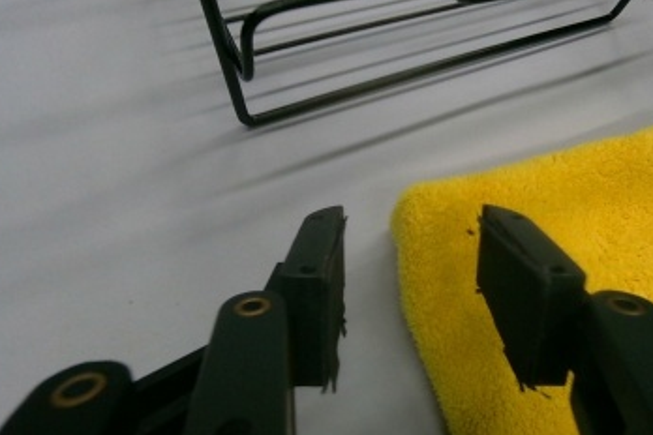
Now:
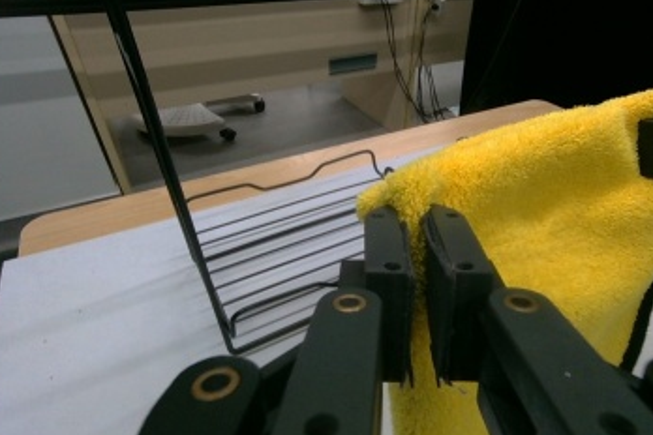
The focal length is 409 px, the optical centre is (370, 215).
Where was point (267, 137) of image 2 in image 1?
out of view
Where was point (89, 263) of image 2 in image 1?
out of view
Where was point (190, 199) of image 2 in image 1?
out of view
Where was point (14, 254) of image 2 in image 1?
out of view
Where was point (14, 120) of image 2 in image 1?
out of view
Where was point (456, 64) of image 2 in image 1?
out of view
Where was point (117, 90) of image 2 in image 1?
out of view
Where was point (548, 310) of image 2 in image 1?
on the gripper
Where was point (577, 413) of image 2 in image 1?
on the gripper
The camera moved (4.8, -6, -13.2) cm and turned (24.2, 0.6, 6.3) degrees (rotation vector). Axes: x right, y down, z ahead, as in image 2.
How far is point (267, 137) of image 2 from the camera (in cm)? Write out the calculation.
Match in image 1: out of view, so can't triangulate
Depth ≈ 182.3 cm
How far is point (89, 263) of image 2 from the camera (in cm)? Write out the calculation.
Match in image 1: out of view, so can't triangulate
Depth ≈ 34.9 cm
